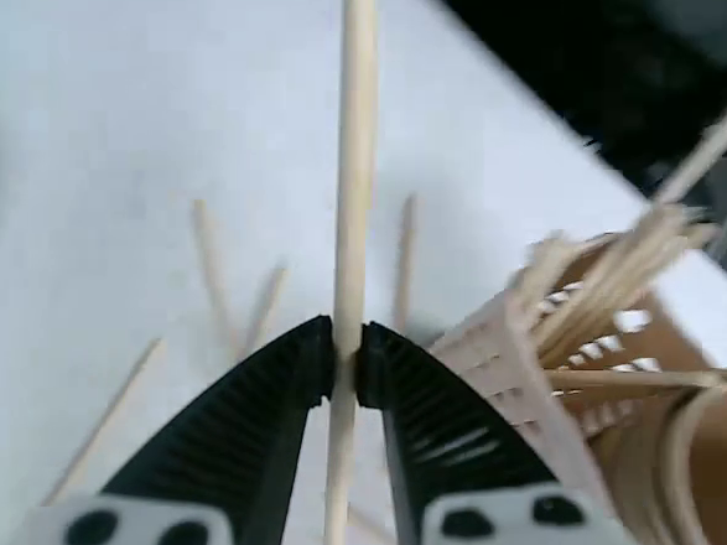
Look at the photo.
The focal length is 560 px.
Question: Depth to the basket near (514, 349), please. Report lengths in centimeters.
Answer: It's about 22.5 centimeters away.

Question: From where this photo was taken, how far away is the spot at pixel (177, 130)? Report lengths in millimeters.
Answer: Approximately 389 millimeters.

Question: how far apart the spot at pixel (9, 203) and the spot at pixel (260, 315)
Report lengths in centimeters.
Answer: Roughly 16.8 centimeters.

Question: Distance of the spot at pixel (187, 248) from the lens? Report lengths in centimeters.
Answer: Somewhere near 36.0 centimeters.

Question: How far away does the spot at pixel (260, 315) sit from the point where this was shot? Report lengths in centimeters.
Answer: 35.6 centimeters.

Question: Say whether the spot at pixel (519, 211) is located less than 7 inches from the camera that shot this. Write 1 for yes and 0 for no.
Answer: 0

